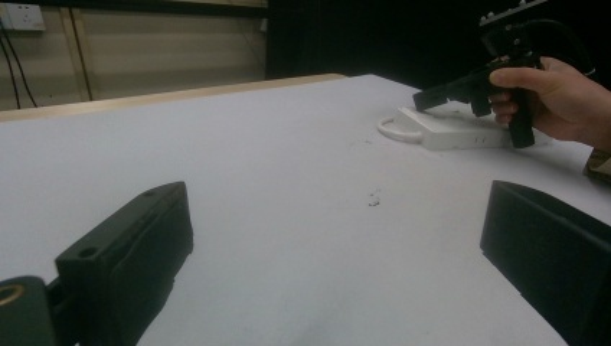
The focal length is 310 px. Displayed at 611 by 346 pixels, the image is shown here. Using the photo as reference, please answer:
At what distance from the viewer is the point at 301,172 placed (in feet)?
0.985

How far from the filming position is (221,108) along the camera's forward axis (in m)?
0.420

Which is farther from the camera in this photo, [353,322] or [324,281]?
[324,281]

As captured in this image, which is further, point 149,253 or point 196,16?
point 196,16

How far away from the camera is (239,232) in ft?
0.716

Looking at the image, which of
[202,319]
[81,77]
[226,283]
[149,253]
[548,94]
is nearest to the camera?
[149,253]

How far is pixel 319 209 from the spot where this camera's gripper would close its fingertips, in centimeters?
14.0

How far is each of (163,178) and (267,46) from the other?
1488 mm

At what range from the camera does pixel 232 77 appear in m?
1.702

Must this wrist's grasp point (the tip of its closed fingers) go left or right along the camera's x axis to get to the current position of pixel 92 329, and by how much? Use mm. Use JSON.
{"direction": "left", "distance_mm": 48}

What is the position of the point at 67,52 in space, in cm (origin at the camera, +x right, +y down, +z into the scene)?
(-88.8, -44.9, 115.4)

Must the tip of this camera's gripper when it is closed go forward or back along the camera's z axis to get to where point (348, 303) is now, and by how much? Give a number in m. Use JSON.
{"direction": "forward", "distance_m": 0.064}

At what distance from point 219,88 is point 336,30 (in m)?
0.803

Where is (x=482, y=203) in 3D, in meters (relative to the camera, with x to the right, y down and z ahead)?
(0.162, 0.028, 0.286)

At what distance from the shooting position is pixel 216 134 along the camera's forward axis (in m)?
0.352

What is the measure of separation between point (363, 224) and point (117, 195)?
0.624 ft

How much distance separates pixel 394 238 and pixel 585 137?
271 millimetres

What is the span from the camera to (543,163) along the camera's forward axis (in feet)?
1.265

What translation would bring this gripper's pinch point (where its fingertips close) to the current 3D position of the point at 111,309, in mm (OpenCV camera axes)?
(-45, 18, -56)

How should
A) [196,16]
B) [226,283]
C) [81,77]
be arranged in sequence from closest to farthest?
1. [226,283]
2. [81,77]
3. [196,16]

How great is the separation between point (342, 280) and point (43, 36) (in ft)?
4.626

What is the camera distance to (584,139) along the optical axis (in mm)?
335

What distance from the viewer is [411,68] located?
97.2 cm

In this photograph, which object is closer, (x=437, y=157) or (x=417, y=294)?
(x=417, y=294)

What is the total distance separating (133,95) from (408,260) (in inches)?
58.73

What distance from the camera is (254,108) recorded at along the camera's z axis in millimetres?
436

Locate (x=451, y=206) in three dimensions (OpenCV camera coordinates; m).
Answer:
(0.130, 0.030, 0.278)
